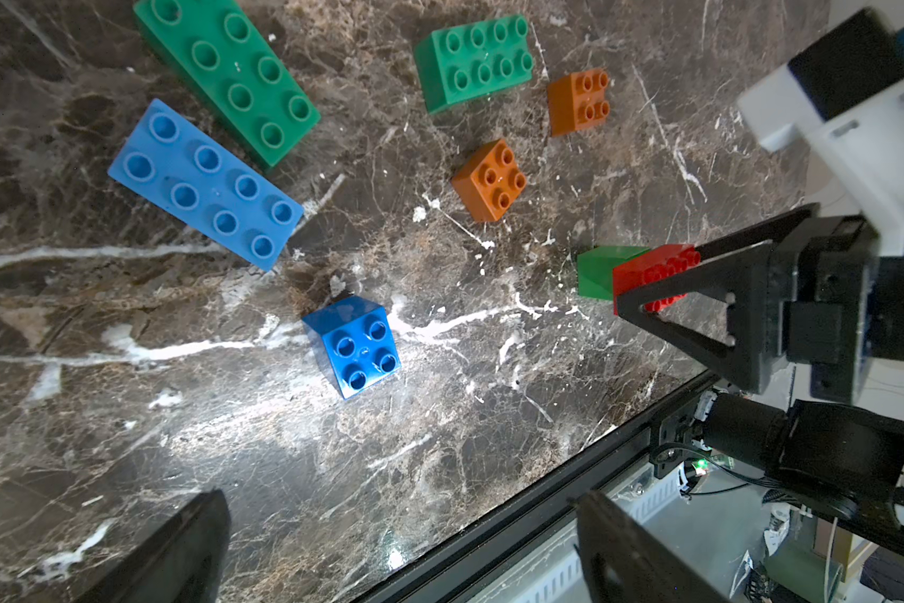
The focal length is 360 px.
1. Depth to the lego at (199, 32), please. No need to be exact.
13 cm
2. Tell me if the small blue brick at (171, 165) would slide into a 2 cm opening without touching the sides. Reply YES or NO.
NO
